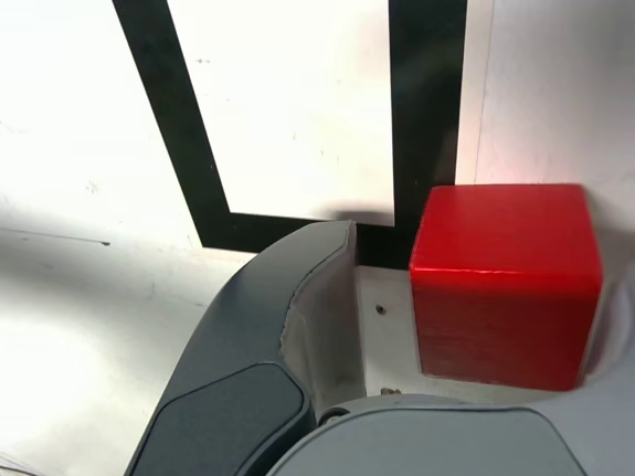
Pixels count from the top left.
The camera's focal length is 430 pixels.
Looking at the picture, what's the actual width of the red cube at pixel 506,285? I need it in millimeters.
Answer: Looks like 39 millimeters.
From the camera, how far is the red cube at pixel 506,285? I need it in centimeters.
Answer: It's 9.3 centimeters away.
